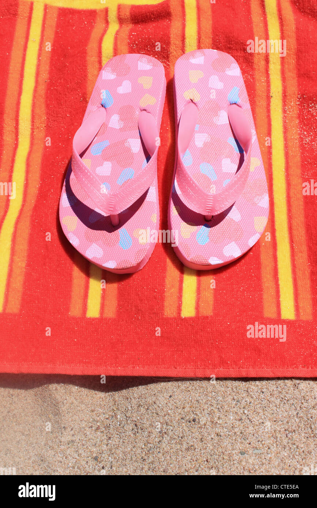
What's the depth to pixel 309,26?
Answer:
65.5 centimetres
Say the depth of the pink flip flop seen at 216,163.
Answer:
58.0 centimetres
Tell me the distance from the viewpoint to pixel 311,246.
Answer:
58.0 centimetres
